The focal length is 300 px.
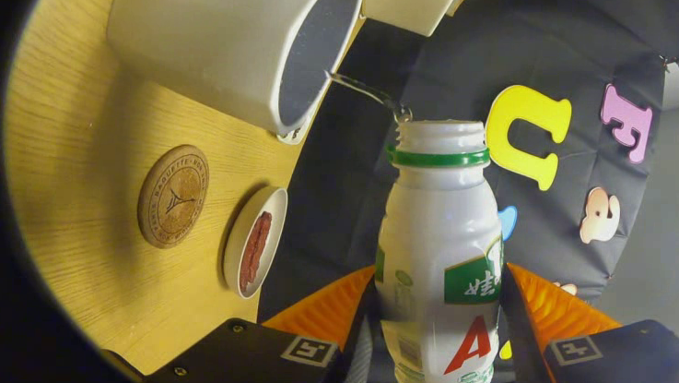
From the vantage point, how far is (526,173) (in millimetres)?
801

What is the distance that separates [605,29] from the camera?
0.673 meters

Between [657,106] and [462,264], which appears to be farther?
[657,106]

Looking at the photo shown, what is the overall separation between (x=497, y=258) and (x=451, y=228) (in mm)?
25

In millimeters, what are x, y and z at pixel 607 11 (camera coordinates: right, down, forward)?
(998, -819, 623)

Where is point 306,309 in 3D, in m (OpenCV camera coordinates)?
(-0.017, 0.053, 0.111)

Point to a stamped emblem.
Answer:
[174,197]

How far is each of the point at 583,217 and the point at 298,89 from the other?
1.100m

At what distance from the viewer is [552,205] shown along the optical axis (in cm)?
80.8

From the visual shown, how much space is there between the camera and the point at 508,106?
776 millimetres

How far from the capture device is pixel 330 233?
33.93 inches

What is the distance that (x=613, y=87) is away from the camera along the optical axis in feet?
2.357

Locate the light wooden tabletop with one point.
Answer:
(70,119)

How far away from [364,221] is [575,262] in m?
0.786

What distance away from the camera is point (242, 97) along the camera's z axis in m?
0.096

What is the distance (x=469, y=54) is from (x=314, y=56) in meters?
0.834

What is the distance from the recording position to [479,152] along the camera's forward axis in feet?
0.312

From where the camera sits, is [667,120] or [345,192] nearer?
[345,192]

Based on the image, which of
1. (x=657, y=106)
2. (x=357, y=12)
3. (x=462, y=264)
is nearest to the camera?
(x=462, y=264)
